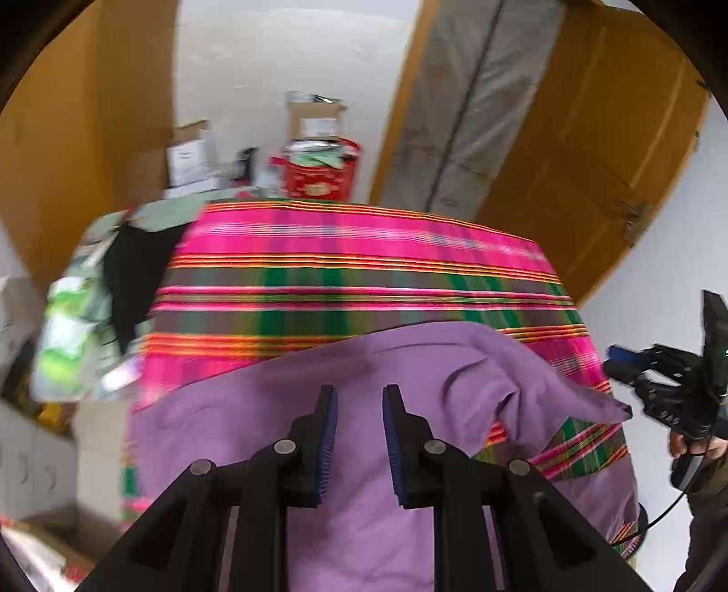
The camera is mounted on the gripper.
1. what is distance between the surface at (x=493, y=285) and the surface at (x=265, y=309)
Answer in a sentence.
Taking depth into account, the surface at (x=493, y=285) and the surface at (x=265, y=309) are 0.350 m apart.
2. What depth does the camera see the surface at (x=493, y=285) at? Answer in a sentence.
The distance between the camera and the surface at (x=493, y=285) comes out to 0.425 m.
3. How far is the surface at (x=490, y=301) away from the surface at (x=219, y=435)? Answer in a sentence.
distance from the surface at (x=490, y=301) to the surface at (x=219, y=435) is roughly 0.399 m
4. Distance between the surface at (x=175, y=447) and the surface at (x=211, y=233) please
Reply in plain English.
Straight-line distance, the surface at (x=175, y=447) to the surface at (x=211, y=233): 0.305 m.
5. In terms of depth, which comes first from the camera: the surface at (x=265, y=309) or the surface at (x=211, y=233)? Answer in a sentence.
Comparing the surface at (x=265, y=309) and the surface at (x=211, y=233), the smaller distance from the camera belongs to the surface at (x=265, y=309).
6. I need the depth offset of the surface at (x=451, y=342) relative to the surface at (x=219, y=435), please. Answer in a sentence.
With the surface at (x=219, y=435) set to zero depth, the surface at (x=451, y=342) sits at 0.096 m.
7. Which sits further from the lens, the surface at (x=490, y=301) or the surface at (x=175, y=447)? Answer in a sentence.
Of the surface at (x=175, y=447) and the surface at (x=490, y=301), the one farther from the camera is the surface at (x=490, y=301).
